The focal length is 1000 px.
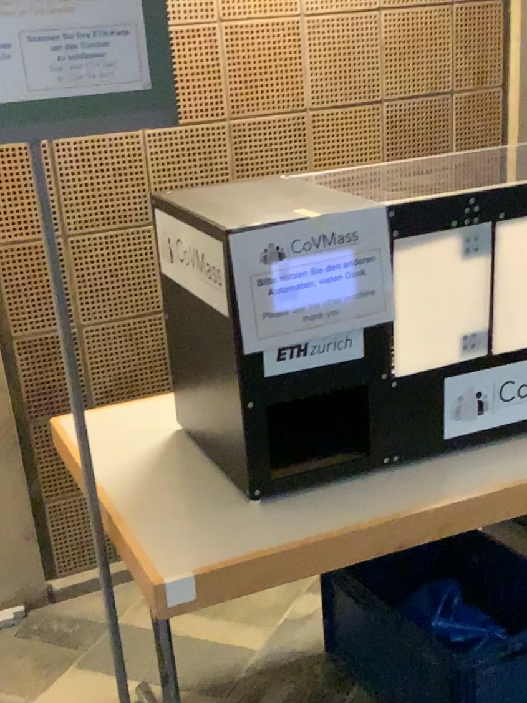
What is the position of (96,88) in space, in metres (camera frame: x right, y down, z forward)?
(-0.27, -0.43, 1.68)

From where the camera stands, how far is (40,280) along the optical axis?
2752 mm

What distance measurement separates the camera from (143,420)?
2290 mm

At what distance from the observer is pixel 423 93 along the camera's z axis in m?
3.11

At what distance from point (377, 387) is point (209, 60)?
1.33 m

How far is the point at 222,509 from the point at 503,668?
0.81 metres

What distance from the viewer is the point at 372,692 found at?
2.37 metres

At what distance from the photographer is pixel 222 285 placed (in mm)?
1743

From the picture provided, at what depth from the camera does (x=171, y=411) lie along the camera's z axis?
89.4 inches

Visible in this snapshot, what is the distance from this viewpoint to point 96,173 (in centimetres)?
277

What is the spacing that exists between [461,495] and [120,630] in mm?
1093

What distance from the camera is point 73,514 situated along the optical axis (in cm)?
303

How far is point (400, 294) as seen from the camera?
6.07 ft

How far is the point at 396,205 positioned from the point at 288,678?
1328mm

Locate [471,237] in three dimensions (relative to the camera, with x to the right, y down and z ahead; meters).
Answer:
(0.39, -0.21, 1.88)

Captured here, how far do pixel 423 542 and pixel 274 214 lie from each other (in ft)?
2.22

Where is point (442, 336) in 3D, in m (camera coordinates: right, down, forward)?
(0.34, -0.03, 1.92)
